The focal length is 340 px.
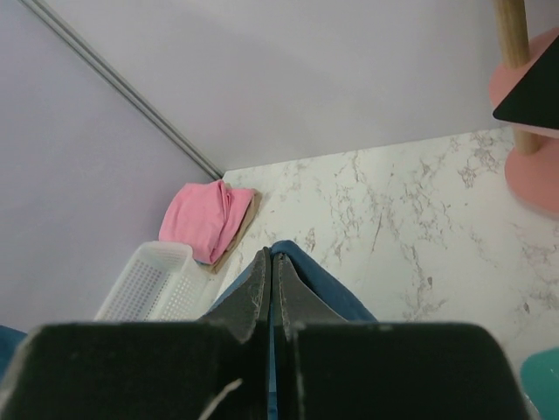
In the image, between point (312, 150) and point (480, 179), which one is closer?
point (480, 179)

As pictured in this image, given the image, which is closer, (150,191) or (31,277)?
(31,277)

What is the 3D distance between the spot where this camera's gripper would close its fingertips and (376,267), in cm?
50.1

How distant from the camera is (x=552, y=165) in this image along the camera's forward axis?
505mm

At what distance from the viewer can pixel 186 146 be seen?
1.060 m

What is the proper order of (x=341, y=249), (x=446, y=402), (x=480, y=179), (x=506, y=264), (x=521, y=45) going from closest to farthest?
(x=446, y=402)
(x=521, y=45)
(x=506, y=264)
(x=480, y=179)
(x=341, y=249)

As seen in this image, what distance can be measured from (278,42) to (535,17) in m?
0.401

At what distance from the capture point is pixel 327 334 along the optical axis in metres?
0.033

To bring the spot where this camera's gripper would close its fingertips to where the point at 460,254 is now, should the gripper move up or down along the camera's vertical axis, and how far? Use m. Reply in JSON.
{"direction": "down", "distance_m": 0.048}

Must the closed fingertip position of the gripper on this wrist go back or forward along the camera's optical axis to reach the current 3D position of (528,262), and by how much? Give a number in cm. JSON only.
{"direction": "forward", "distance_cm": 32.7}

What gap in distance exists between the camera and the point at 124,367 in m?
0.032

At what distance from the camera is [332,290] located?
0.161 meters

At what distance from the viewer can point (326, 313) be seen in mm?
81

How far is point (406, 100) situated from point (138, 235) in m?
0.770

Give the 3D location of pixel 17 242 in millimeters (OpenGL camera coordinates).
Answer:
(-583, -71, -755)

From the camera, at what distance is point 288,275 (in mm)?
112

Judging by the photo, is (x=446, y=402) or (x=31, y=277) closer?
(x=446, y=402)

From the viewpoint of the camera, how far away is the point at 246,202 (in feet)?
2.853

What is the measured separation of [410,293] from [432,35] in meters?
0.412

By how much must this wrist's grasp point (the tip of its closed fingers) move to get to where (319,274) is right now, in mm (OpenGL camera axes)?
(22, -9, -14)

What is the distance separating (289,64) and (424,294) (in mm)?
494

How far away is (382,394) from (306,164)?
0.890 metres

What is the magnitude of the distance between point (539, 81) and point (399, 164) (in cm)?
32.9

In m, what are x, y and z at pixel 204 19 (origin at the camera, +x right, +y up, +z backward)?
(-0.142, 0.372, -0.660)

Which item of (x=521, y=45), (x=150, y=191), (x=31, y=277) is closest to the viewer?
(x=521, y=45)

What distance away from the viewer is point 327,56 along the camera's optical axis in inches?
25.02

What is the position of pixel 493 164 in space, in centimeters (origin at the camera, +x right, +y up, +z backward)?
(37.9, 8.2, -59.3)
